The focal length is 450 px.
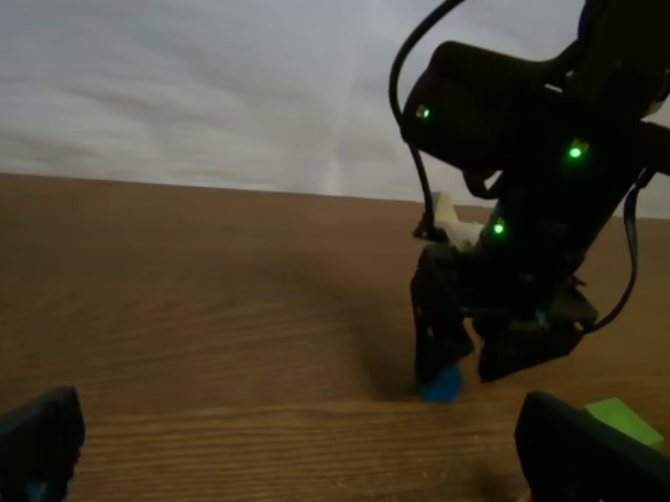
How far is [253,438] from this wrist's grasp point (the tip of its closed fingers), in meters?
0.219

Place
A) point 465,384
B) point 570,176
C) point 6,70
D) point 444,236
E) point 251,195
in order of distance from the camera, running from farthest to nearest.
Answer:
point 251,195
point 6,70
point 465,384
point 444,236
point 570,176

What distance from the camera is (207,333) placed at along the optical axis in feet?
1.201

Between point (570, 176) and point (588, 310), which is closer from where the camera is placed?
point (570, 176)

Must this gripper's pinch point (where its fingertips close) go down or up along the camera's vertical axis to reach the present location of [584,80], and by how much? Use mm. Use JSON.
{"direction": "up", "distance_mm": 116}

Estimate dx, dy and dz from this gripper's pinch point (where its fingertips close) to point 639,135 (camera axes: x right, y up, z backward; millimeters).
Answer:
(153, 91, -133)

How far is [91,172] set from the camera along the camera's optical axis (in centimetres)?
55.5

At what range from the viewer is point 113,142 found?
54.6 centimetres

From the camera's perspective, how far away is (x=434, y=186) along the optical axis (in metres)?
0.735

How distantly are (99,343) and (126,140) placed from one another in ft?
1.039

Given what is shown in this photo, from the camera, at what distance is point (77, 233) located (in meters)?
0.446

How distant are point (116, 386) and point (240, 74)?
405 millimetres

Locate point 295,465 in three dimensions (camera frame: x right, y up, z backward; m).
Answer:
(-0.025, -0.135, -0.282)

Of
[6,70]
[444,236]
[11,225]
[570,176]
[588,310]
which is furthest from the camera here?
[6,70]

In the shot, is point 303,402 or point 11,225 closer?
point 303,402

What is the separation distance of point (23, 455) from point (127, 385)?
0.250 meters

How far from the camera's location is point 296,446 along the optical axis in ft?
0.964

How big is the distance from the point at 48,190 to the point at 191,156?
0.179m

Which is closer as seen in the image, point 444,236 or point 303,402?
point 303,402

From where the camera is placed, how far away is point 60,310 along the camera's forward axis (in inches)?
13.68

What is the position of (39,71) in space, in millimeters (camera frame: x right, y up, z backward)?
(-332, 202, -478)

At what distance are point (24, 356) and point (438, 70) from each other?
336mm

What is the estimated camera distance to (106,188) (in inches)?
21.35

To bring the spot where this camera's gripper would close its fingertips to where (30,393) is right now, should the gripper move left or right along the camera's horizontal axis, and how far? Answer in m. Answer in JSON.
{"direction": "left", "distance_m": 0.190}

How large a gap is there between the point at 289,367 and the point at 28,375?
18.5 centimetres

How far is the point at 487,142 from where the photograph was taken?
0.261m

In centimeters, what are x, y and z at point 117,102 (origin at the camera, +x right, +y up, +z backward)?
(-26.2, 18.0, -52.3)
